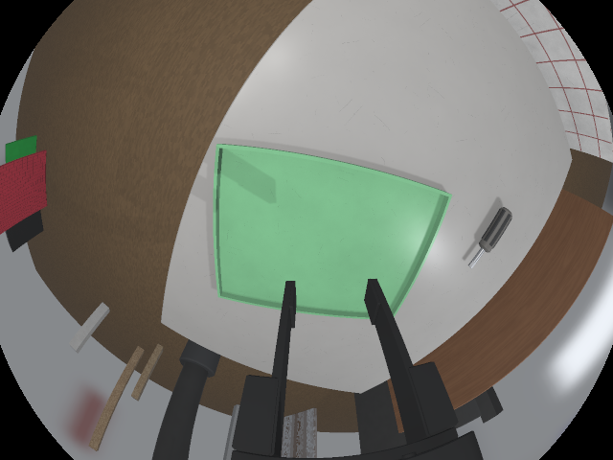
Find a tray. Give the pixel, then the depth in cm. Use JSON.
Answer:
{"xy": [317, 230], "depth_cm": 21.0}

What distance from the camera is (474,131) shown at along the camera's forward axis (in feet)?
0.52

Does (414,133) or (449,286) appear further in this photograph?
(449,286)

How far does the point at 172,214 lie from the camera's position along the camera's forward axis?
90.3 centimetres

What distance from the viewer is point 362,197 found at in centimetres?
19.5

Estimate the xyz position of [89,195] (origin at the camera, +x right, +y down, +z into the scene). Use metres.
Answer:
(-1.552, -0.243, 0.843)

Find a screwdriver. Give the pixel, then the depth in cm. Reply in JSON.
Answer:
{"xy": [493, 233], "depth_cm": 19.2}

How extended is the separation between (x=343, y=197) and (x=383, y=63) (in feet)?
0.47

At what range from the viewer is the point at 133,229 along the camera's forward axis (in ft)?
3.10

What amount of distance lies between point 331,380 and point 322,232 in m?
0.38

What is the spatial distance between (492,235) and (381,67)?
0.808 feet

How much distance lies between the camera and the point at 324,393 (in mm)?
1770

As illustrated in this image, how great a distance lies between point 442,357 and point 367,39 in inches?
27.03

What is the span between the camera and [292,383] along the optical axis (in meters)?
1.64

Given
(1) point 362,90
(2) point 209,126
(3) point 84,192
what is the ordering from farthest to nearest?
(3) point 84,192 → (2) point 209,126 → (1) point 362,90

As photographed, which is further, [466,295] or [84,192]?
[84,192]

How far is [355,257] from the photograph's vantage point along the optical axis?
224 mm

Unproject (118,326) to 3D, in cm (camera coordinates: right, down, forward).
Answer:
(-226.4, 115.8, 149.9)

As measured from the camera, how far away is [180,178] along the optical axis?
0.83 m
